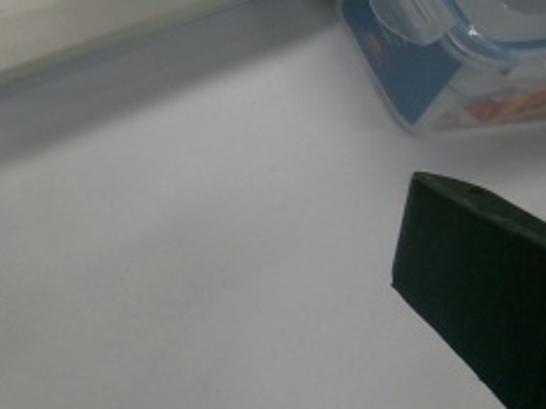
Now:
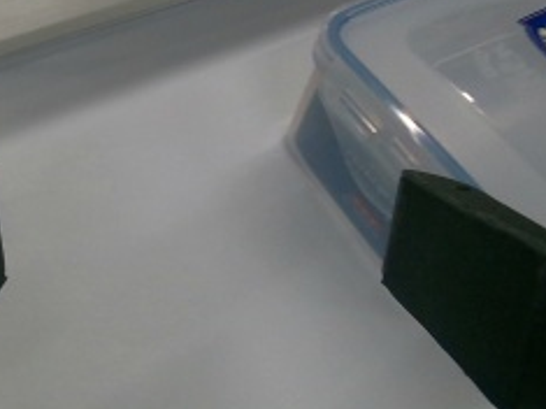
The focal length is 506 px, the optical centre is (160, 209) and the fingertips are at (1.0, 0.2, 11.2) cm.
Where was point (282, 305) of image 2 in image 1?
[290, 310]
